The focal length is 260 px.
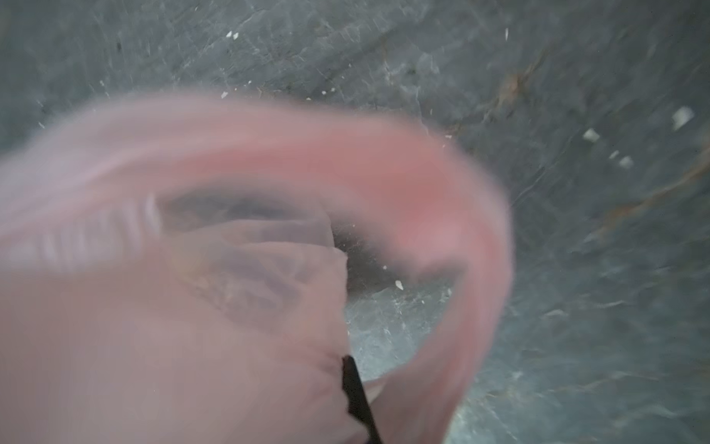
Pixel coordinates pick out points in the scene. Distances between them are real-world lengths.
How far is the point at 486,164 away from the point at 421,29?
0.108 metres

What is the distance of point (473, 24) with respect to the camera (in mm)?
190

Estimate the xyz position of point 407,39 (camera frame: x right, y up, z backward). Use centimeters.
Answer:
(3.9, 13.0, -19.9)

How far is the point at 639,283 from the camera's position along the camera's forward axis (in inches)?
6.21

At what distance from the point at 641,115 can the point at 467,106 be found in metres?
0.096

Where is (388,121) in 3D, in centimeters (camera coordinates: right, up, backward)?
(2.4, 7.1, -19.6)

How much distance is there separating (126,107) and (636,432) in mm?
457

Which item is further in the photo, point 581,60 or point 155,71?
point 155,71

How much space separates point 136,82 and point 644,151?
1.373 feet

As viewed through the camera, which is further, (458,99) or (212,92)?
(212,92)

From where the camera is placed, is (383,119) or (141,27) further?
(141,27)

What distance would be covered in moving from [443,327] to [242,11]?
30.3cm

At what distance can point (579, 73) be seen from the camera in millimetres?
174

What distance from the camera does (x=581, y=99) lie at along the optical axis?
6.78 inches

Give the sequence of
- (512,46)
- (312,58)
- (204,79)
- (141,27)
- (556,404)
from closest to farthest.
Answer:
(556,404)
(512,46)
(312,58)
(204,79)
(141,27)

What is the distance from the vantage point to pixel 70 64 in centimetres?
27.9

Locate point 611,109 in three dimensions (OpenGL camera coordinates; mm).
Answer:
(157, 65, -168)

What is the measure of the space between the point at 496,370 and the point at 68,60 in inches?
20.11

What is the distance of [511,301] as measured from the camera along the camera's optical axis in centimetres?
16.9

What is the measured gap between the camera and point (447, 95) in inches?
7.45

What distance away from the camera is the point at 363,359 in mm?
184

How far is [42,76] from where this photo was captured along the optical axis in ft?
0.946

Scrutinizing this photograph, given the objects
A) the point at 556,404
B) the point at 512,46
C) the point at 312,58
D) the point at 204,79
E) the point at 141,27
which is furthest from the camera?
the point at 141,27
